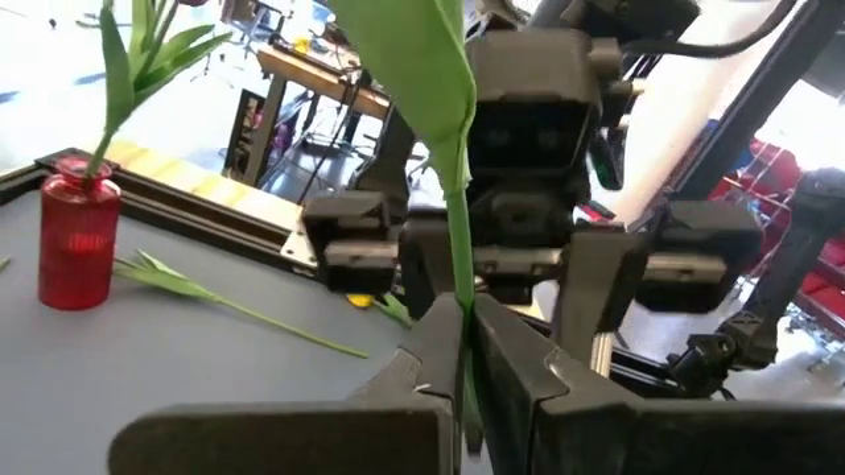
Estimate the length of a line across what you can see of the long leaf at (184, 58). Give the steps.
Physical size ≈ 7.0 cm
Endpoints: (136, 93), (212, 38)
Size in pixels = √((212 − 136)² + (93 − 38)²) = 94 px
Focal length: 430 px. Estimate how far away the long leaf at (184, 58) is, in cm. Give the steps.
Depth = focal length × physical size / size in pixels = 430 × 7.0 / 94 = 32.0 cm
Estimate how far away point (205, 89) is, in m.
3.330
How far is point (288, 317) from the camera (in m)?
0.485
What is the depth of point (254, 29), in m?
3.538
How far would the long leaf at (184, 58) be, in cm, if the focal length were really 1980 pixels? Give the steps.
Depth = focal length × physical size / size in pixels = 1980 × 7.0 / 94 = 147.4 cm
